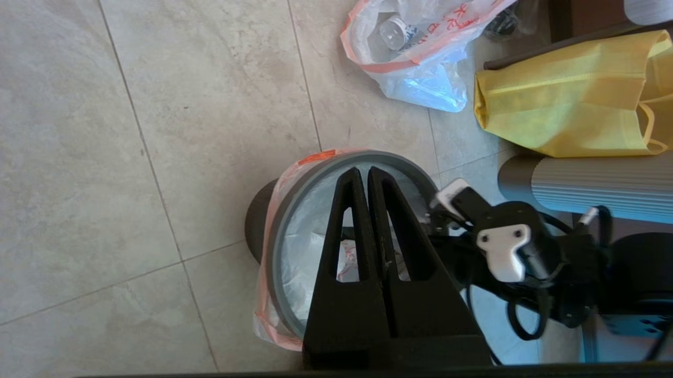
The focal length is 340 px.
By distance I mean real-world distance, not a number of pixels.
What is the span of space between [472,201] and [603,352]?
1318 millimetres

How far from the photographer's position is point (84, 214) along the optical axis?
0.52 m

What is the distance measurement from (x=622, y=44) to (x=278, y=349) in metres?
0.86

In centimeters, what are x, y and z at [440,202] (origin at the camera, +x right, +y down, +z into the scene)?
(9.1, 0.7, 29.8)

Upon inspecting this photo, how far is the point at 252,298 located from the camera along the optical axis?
25.63 inches

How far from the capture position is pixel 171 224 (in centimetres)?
58.1

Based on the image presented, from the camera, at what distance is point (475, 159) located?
0.90 m

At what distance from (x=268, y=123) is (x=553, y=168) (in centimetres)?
67.6

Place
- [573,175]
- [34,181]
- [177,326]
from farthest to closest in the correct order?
[573,175], [177,326], [34,181]

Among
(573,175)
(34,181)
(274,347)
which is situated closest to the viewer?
(34,181)

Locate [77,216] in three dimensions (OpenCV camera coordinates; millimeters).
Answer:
(-397, 34, 520)

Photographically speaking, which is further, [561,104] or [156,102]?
[561,104]

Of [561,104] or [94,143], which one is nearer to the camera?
[94,143]

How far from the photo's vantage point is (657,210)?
2.130 ft

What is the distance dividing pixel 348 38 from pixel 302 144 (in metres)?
0.23

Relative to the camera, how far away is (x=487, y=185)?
0.92 meters

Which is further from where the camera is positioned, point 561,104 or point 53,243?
point 561,104

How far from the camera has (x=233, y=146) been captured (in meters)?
0.62

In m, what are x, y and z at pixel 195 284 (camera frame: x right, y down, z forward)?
(-0.250, 0.161, 0.603)

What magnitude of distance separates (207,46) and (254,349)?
56.7cm

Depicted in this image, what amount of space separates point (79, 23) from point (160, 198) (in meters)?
0.29

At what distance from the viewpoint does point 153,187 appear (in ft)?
1.85

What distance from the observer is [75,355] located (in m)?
0.53
